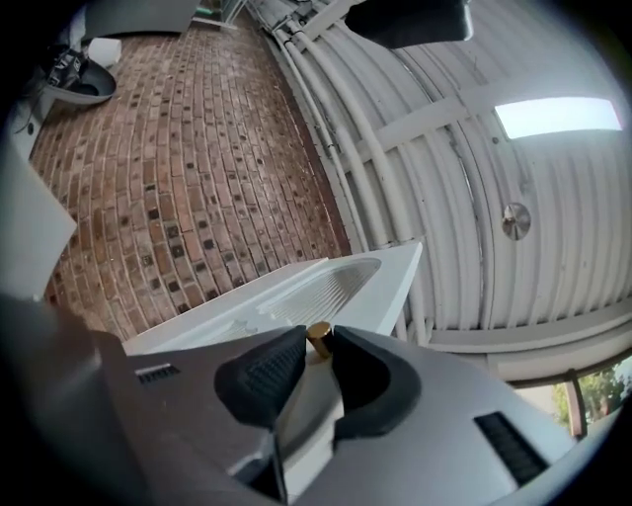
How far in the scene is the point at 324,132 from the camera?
0.967m

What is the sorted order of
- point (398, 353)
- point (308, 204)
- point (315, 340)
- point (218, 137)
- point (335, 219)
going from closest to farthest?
1. point (398, 353)
2. point (315, 340)
3. point (218, 137)
4. point (308, 204)
5. point (335, 219)

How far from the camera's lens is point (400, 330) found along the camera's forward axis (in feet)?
3.492

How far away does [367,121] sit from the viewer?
0.784 meters

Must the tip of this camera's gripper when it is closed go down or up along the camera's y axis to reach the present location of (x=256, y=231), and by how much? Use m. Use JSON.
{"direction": "up", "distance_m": 0.154}

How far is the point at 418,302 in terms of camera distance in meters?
0.927

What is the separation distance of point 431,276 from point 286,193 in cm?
137.7

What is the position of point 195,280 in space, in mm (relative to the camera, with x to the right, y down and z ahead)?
(-473, 103, 464)

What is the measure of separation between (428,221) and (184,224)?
5.113 ft

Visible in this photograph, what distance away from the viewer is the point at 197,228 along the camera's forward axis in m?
0.491

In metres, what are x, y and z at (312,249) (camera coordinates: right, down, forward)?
(-0.046, -0.021, 0.915)

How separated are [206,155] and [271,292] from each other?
2.330 feet

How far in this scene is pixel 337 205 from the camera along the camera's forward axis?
1178 millimetres

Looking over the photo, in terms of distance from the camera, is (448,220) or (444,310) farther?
(444,310)

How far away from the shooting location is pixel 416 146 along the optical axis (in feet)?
3.051

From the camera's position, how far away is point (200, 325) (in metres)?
0.220

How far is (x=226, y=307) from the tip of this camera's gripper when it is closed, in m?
0.288

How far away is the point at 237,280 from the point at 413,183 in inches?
54.85

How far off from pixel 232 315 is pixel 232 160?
0.740 metres

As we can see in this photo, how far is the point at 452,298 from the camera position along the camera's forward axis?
1072mm

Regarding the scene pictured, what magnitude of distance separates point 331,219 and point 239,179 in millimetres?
671

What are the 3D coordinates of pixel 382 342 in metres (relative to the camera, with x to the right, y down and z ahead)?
(0.037, 0.052, 0.076)

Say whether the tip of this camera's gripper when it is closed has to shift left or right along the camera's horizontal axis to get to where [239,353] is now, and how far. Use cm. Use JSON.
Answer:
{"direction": "left", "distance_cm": 3.1}

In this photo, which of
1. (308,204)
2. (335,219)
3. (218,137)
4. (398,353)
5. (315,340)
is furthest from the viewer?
(335,219)

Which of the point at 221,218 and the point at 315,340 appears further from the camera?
the point at 221,218

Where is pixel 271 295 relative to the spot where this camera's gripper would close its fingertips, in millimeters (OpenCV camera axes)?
(-101, 40, 208)

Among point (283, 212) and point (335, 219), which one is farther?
point (335, 219)
